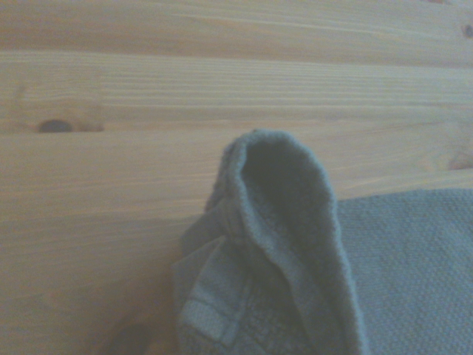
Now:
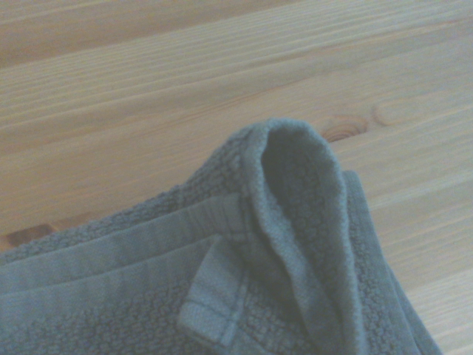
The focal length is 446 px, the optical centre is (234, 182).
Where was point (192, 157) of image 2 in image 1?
[373, 157]
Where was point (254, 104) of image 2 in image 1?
[407, 128]
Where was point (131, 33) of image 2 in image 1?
[326, 55]
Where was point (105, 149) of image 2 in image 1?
[318, 139]
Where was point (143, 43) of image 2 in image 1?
[334, 64]
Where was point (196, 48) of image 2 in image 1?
[368, 78]
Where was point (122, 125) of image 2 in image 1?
[327, 124]
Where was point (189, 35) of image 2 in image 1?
[363, 66]
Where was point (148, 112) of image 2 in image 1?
[342, 118]
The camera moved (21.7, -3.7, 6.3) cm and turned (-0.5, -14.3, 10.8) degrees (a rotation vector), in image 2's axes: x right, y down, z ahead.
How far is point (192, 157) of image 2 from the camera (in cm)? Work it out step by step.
Same point in image 1: (373, 157)
Lens distortion: small
Corrected for the turn = (373, 157) rotated by (0.5, 14.3, -10.8) degrees = (499, 110)
Shift in x = 499 - 192 = 307 px
Pixels from centre = 499 - 234 = 265 px
Depth = (focal length × move right - pixels from centre × move ahead) / shift = (446 × 21.7 - 265 × 6.3) / 307 = (9678.2 - 1669.5) / 307 = 8008.7 / 307 = 26.1 cm
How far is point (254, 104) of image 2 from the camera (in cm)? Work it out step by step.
Same point in image 1: (407, 128)
Lens distortion: small
Corrected for the turn = (407, 128) rotated by (0.5, 14.3, -10.8) degrees = (535, 69)
Shift in x = 535 - 254 = 281 px
Pixels from centre = 535 - 234 = 301 px
Depth = (focal length × move right - pixels from centre × move ahead) / shift = (446 × 21.7 - 301 × 6.3) / 281 = (9678.2 - 1896.3) / 281 = 7781.9 / 281 = 27.7 cm
